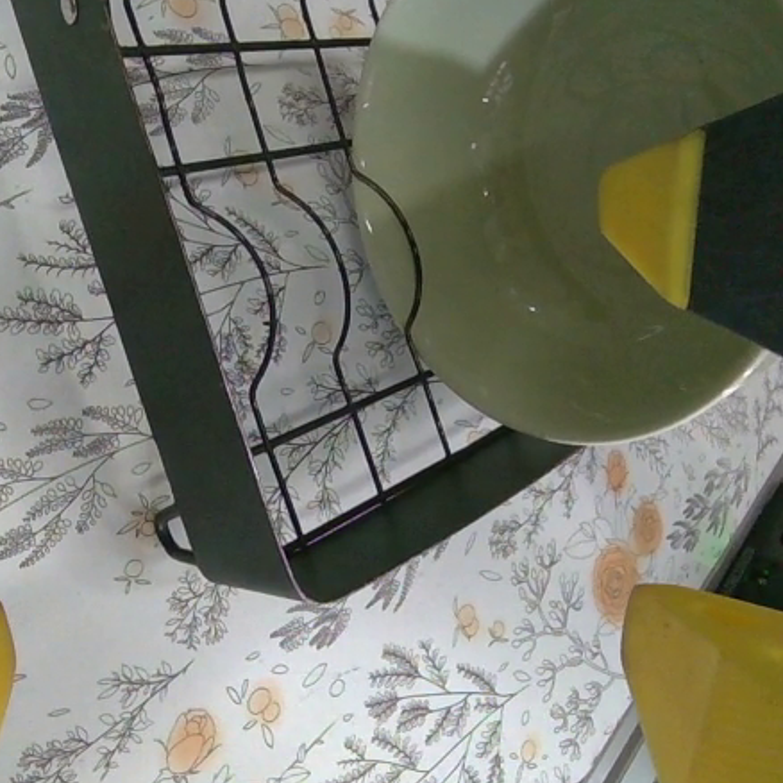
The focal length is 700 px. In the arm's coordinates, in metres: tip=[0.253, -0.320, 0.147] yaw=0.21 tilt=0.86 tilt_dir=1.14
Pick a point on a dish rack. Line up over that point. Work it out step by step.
Dish rack: pixel (247, 531)
Where the gripper would land: (53, 568)
Gap right in the picture ≈ 0.029 m
Gap up in the picture ≈ 0.011 m
Picture right, in the arm's axes = (cos(yaw), sin(yaw)) = (cos(0.21), sin(0.21)) = (0.978, 0.208)
Picture up, in the arm's axes = (-sin(yaw), cos(yaw)) = (-0.208, 0.978)
Move = gap right * picture right + gap up * picture up = 0.029 * (0.978, 0.208) + 0.011 * (-0.208, 0.978) = (0.026, 0.017) m
Target = tip + move = (0.253, -0.320) + (0.026, 0.017) = (0.279, -0.303) m
Distance to move = sqrt(0.026^2 + 0.017^2) = 0.031 m
Lined up to begin with (within 0.02 m)? 0.031 >= 0.02, so no
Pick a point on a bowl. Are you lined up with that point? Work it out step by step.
Bowl: pixel (530, 65)
Where the gripper would land: (53, 568)
Gap right in the picture ≈ 0.119 m
Gap up in the picture ≈ 0.156 m
Picture right, in the arm's axes = (cos(yaw), sin(yaw)) = (cos(0.21), sin(0.21)) = (0.978, 0.208)
Picture up, in the arm's axes = (-sin(yaw), cos(yaw)) = (-0.208, 0.978)
Move = gap right * picture right + gap up * picture up = 0.119 * (0.978, 0.208) + 0.156 * (-0.208, 0.978) = (0.084, 0.177) m
Target = tip + move = (0.253, -0.320) + (0.084, 0.177) = (0.337, -0.143) m
Distance to move = sqrt(0.084^2 + 0.177^2) = 0.196 m
Lined up (within 0.02 m)? 0.196 >= 0.02, so no
